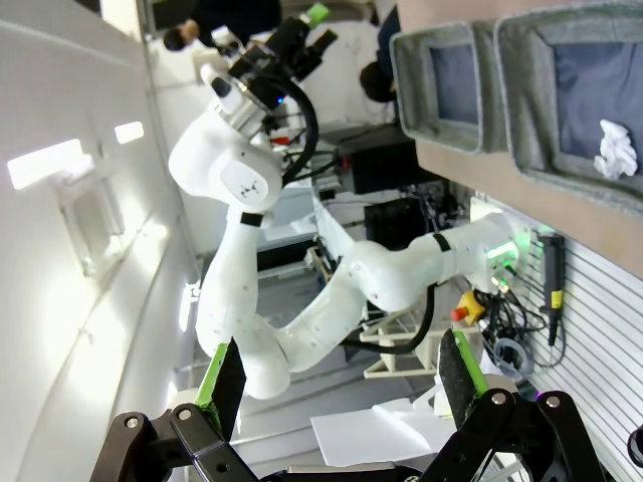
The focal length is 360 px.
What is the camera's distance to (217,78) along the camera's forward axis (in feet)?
1.50

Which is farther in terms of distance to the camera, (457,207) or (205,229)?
(205,229)

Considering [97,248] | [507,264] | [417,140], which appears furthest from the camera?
[97,248]

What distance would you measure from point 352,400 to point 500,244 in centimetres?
336.2

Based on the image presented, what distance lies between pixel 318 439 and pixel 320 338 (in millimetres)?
471

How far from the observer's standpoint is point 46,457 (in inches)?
51.83

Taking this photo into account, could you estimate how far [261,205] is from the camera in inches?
22.47

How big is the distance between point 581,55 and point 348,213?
107.80 inches

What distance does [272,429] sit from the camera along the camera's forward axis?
11.352ft

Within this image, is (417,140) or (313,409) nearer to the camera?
(417,140)

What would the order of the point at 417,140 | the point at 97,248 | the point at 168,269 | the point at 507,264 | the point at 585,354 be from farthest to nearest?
the point at 168,269, the point at 97,248, the point at 417,140, the point at 507,264, the point at 585,354

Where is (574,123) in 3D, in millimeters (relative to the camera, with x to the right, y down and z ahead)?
(343, -171, 389)

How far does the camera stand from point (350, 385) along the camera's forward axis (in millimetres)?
3906

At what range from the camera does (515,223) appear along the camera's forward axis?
778 millimetres

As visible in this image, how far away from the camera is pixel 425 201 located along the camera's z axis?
285.0 centimetres

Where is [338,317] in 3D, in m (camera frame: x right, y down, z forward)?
(0.040, 0.140, 0.749)

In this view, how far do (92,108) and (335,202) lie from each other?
260.1cm

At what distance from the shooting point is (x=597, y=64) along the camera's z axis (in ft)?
1.03

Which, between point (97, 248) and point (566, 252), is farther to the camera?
point (97, 248)

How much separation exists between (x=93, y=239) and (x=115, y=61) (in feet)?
8.50

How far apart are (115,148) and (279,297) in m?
3.06

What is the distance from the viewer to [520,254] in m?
0.77

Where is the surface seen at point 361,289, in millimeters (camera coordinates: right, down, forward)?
(90, 85, 775)
